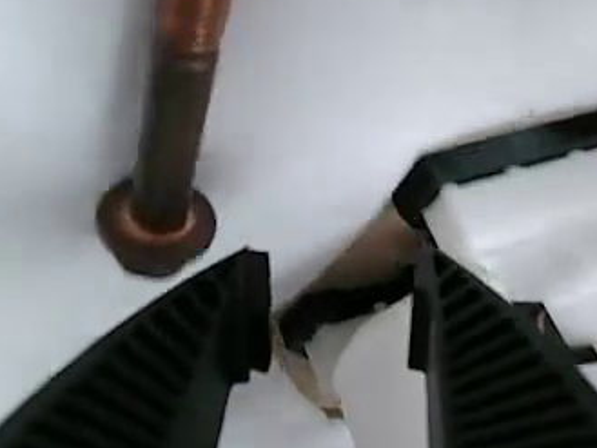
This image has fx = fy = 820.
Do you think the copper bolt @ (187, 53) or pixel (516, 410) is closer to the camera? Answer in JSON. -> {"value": "pixel (516, 410)"}
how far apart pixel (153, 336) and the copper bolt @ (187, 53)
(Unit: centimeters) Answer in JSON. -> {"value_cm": 4.2}
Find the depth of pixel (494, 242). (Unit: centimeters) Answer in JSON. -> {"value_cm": 17.4}
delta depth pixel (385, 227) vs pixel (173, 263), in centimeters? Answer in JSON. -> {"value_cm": 3.6}
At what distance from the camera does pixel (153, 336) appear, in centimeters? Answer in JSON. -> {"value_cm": 10.9}
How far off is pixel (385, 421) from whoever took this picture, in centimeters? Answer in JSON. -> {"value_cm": 18.7}
